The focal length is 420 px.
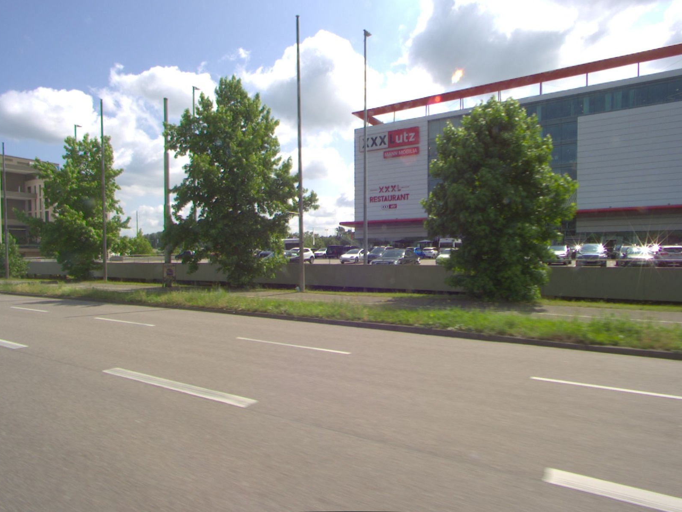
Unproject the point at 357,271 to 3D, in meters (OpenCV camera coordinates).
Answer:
(0.95, 0.85, 24.05)

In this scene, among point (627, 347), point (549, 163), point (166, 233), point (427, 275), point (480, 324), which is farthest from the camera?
point (427, 275)

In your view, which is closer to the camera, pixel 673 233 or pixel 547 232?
pixel 547 232

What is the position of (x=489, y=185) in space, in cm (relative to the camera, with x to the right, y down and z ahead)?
(455, -206, 1273)

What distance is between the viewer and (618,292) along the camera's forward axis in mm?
17206

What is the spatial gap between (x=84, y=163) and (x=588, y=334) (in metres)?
34.0

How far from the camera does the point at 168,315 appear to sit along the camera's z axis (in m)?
12.6

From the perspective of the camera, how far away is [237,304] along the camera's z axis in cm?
1344

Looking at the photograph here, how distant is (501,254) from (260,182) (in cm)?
1142

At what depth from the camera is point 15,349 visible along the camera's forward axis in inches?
303

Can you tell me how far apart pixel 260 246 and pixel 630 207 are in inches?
2109

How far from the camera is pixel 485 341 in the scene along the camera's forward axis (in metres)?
8.71

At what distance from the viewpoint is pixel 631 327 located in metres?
8.17

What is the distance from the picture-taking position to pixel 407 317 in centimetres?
1020

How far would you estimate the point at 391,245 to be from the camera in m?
79.7

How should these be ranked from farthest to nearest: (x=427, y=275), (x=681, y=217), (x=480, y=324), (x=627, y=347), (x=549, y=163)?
(x=681, y=217) → (x=427, y=275) → (x=549, y=163) → (x=480, y=324) → (x=627, y=347)

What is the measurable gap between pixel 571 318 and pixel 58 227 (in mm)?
31467

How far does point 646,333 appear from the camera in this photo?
766 centimetres

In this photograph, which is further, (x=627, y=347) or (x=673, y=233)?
(x=673, y=233)

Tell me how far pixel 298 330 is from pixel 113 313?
6.79m

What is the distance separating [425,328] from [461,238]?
245 inches

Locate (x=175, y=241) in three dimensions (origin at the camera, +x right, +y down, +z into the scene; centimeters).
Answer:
(-836, -71, 2135)

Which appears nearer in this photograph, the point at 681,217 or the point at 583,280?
the point at 583,280
